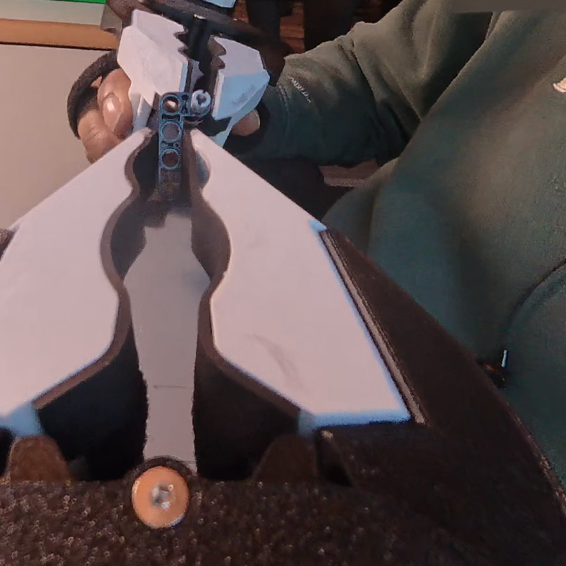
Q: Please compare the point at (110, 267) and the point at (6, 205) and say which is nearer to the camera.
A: point at (110, 267)
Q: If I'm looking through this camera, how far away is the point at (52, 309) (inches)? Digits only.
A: 3.0
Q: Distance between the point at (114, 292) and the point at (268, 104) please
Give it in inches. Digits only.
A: 12.7
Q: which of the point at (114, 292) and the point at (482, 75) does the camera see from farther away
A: point at (482, 75)
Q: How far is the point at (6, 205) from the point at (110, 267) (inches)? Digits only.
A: 12.0
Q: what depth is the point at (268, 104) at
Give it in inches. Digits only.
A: 14.6
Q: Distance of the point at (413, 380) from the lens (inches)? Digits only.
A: 3.1
